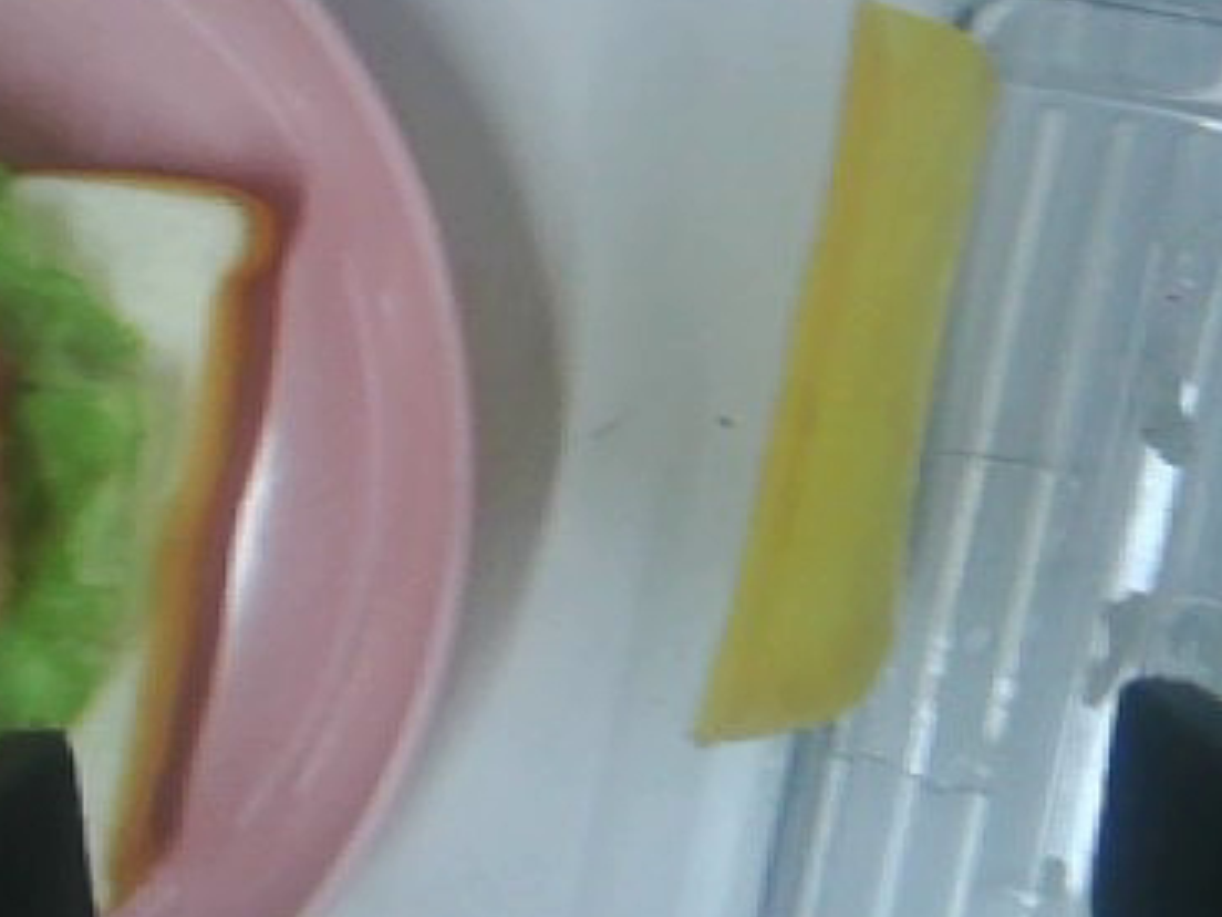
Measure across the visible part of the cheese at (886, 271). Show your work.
Physical size ≈ 8.6 cm
Edges: (783, 733), (943, 20)
Apparent size = sqrt((943 - 783)^2 + (733 - 20)^2) = 731 px
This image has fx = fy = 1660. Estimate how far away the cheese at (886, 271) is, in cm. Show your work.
Depth = focal length * physical size / apparent size = 1660 * 8.6 / 731 = 19.5 cm
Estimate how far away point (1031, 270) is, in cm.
25.9
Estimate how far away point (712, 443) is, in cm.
26.3
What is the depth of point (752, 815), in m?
0.27
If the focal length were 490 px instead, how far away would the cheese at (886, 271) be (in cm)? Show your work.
Depth = focal length * physical size / apparent size = 490 * 8.6 / 731 = 5.8 cm
